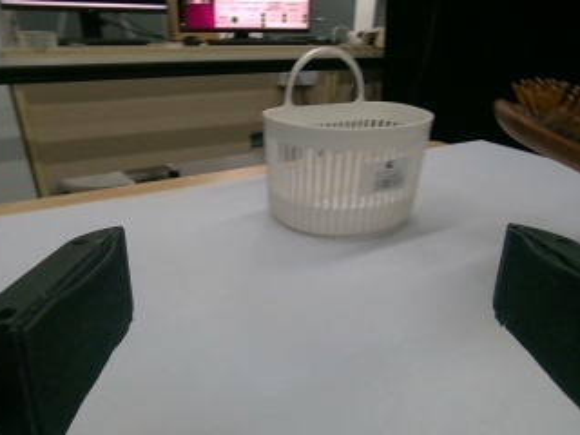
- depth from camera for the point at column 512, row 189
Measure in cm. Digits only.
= 48.6
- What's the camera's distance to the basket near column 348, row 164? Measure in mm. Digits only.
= 325
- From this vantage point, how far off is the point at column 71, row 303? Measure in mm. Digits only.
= 67
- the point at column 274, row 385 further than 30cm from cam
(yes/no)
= no
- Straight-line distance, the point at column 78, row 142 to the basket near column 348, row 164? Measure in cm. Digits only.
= 127.8
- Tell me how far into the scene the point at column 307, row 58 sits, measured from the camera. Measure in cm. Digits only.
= 38.1
